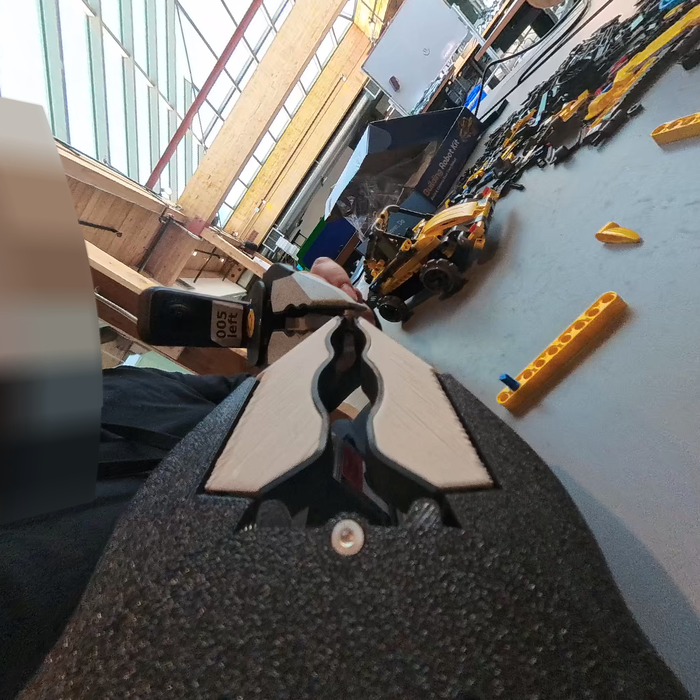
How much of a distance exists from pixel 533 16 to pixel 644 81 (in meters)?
2.366

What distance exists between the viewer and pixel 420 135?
560 millimetres

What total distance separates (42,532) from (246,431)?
0.302 m

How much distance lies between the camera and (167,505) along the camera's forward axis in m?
0.060

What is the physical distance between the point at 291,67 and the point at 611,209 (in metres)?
6.631

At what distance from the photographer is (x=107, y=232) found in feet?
13.620

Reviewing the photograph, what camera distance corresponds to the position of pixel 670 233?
13.7 centimetres

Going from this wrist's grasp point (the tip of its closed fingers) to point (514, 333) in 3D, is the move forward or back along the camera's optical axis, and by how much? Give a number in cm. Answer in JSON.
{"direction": "forward", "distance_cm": 3.3}

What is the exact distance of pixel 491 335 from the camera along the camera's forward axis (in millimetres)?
203

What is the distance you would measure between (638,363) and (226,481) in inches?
6.00

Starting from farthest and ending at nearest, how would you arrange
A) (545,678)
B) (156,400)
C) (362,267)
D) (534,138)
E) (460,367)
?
(362,267)
(156,400)
(534,138)
(460,367)
(545,678)

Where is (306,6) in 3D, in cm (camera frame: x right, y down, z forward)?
(-69.8, -545.9, 466.6)

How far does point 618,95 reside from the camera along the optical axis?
0.234m

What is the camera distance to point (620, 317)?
0.439ft

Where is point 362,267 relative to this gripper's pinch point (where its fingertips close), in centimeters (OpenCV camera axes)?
(3.7, -23.3, 72.7)

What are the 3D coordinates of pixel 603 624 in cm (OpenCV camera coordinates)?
(3.9, 4.2, 4.5)

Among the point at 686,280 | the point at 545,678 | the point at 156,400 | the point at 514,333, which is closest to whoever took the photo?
the point at 545,678

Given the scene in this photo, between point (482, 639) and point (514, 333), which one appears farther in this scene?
point (514, 333)

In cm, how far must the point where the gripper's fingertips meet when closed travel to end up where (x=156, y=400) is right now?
38.0

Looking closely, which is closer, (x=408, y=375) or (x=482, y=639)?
(x=482, y=639)

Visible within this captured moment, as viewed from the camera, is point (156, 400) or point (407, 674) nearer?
point (407, 674)

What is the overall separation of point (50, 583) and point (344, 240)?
3.588 ft

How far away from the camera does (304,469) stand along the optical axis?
0.067 m

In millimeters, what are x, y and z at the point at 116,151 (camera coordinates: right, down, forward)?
(-3756, -3183, 4717)

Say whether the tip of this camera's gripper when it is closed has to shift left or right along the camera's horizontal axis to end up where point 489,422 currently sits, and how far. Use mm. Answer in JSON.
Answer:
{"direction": "right", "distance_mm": 38}

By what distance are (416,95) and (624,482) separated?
12.052 ft

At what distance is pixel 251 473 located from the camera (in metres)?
0.066
